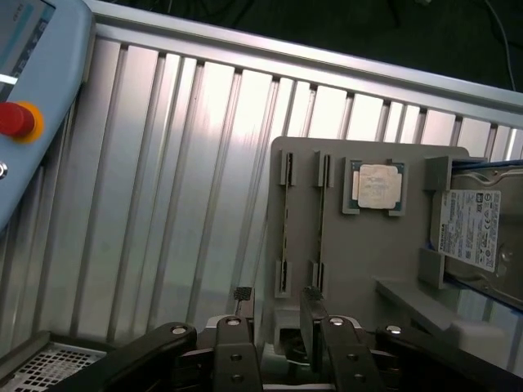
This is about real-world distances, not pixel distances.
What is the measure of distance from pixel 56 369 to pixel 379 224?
1.128 feet

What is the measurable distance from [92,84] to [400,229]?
35.0 cm

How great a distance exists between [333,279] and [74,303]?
271 mm

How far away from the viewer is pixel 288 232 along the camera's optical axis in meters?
0.331

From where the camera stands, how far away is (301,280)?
0.331 m

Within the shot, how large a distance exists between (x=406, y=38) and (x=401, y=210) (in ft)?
3.649

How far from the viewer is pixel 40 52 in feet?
0.950

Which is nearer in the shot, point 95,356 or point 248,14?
point 95,356

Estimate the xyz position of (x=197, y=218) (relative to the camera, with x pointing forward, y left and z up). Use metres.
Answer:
(0.335, 0.066, -0.018)

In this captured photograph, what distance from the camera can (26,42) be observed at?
0.291m

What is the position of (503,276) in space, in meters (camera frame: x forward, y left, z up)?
(0.232, -0.176, -0.056)

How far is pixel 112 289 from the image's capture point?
0.335 m

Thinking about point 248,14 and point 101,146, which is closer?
point 101,146

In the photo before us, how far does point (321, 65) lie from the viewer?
1.096 ft

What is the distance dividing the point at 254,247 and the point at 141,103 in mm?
190

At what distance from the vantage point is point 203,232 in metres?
0.335

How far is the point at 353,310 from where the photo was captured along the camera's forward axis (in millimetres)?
335

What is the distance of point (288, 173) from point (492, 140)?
23.2 cm

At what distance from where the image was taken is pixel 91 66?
12.81 inches

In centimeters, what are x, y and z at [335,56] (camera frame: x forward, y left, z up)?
(33.3, -7.7, 14.9)

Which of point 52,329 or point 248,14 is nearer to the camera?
point 52,329
